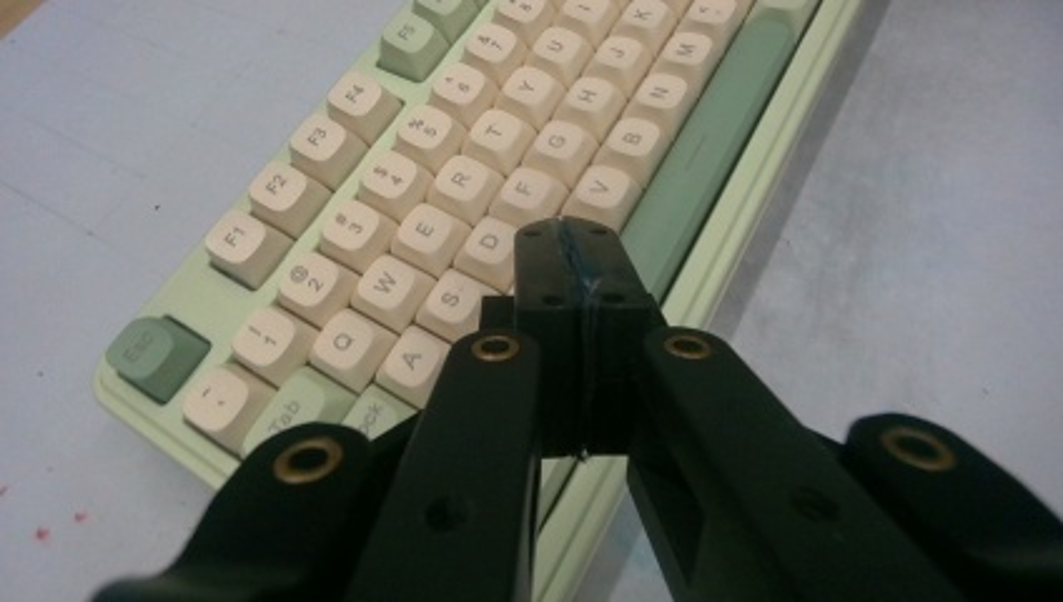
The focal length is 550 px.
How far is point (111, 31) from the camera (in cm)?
27.1
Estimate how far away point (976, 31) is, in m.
0.189
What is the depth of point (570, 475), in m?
0.129
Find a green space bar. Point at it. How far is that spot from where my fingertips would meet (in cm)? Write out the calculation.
Where the fingertips would meet: pixel (556, 278), depth: about 10.8 cm
Green space bar: pixel (708, 151), depth: about 15.1 cm
Ahead = object depth - fingertip depth = 15.1 - 10.8 = 4.3 cm
Right of the fingertips: about 4.4 cm
Down from the fingertips: about -3.7 cm
Total distance = sqrt(ahead^2 + right^2 + down^2) = sqrt(4.3^2 + 4.4^2 + (-3.7)^2) = 7.2 cm
